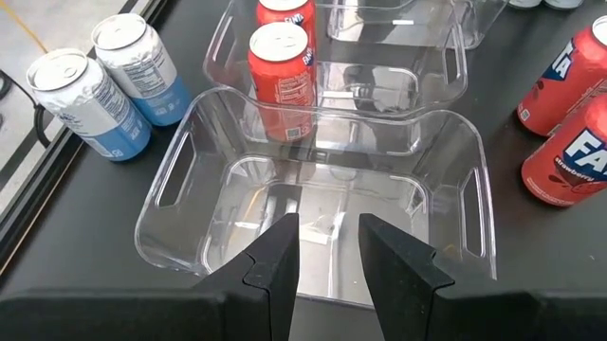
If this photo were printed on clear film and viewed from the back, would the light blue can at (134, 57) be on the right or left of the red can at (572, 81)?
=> right
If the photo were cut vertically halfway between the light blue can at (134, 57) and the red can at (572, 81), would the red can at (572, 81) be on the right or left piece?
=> right
